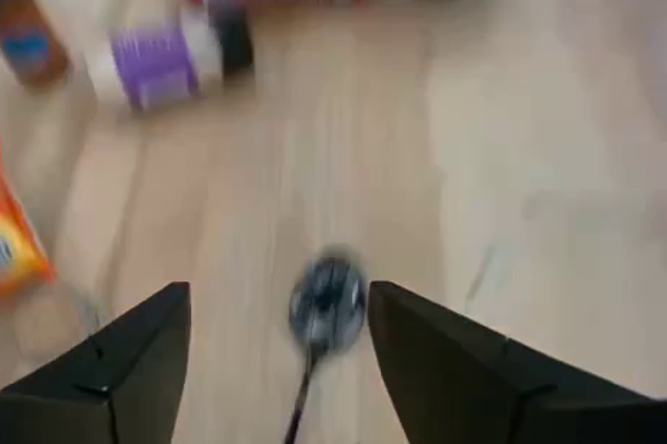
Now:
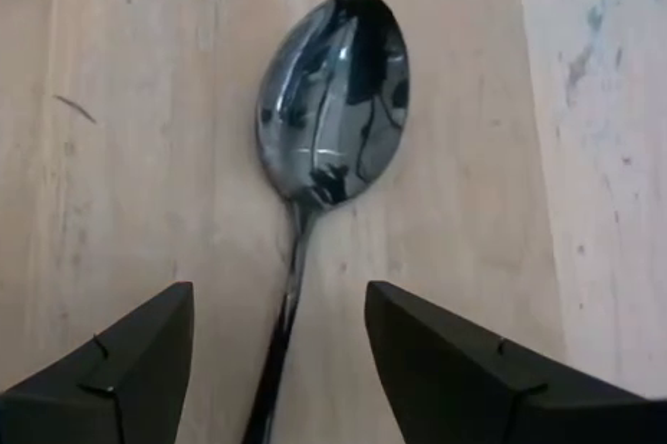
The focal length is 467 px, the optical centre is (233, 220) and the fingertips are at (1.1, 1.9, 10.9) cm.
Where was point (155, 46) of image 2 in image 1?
[245, 269]
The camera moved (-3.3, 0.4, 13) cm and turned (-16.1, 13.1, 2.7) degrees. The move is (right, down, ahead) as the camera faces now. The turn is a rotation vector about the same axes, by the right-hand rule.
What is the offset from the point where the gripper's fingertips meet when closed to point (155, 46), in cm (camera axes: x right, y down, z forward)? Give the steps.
Match in image 1: (245, 269)
Lens distortion: small
With the camera's turn undone = (245, 269) rotated by (16.1, -13.1, -2.7) degrees = (135, 138)
Shift in y = 138 - 46 = 92 px
Pixels from centre = 138 - 220 = -82 px
Depth = (focal length * move down - pixels from centre * move ahead) / shift = (467 * 0.4 - (-82) * 13) / 92 = (186.8 - (-1066)) / 92 = 1252.8 / 92 = 13.6 cm
Right of the camera = (x - centre x) * depth / focal length = (155 - 233) * 13.6 / 467 = -2.3 cm
Down from the camera = (y - centre y) * depth / focal length = (46 - 220) * 13.6 / 467 = -5.1 cm
From the fingertips = (right, down, depth) - fingertips = (-2.3, -5.1, 13.6) - (1.1, 1.9, 10.9) = (-3.4, -7.0, 2.7) cm
Between the fingers? no
